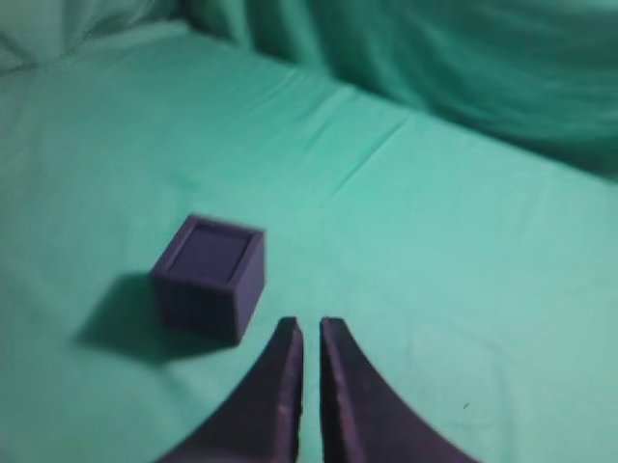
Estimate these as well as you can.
Of the lighter purple square at column 210, row 251 and the point at column 207, row 156, the one with the larger depth is the point at column 207, row 156.
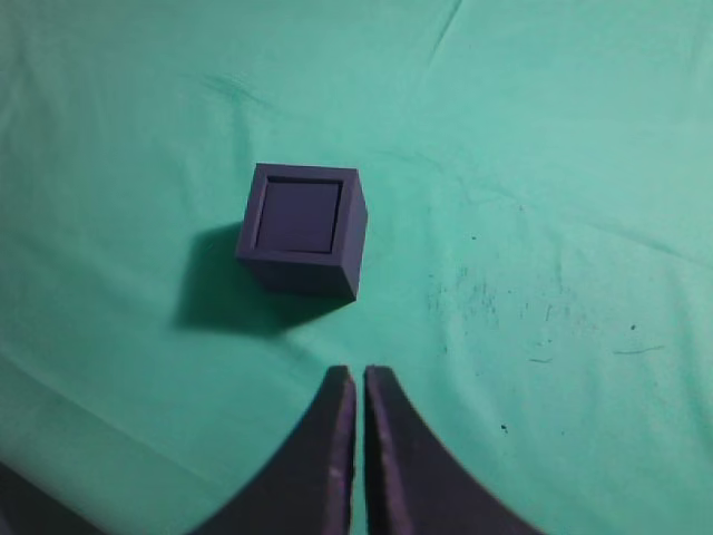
Of the point at column 500, row 455 and the point at column 270, row 134, the one with the larger depth is the point at column 270, row 134.
